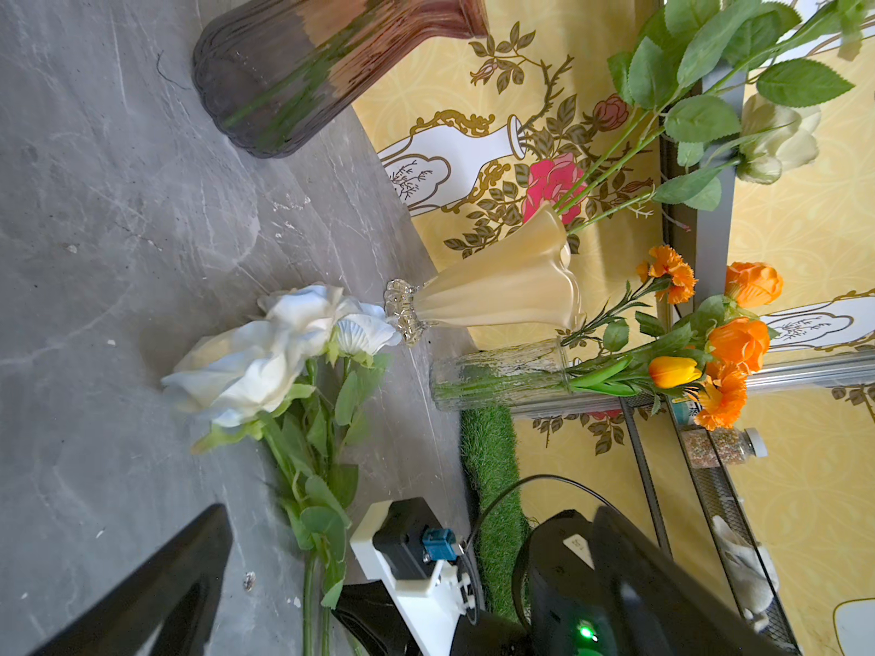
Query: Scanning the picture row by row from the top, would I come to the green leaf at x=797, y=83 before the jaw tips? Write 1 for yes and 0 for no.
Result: 1.
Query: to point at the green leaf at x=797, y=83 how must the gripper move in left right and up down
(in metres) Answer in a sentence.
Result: For the TCP to aim directly at the green leaf at x=797, y=83, the required in-plane correction is 0.294 meters right and 0.112 meters up.
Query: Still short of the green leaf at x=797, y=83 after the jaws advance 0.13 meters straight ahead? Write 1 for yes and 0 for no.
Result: 1
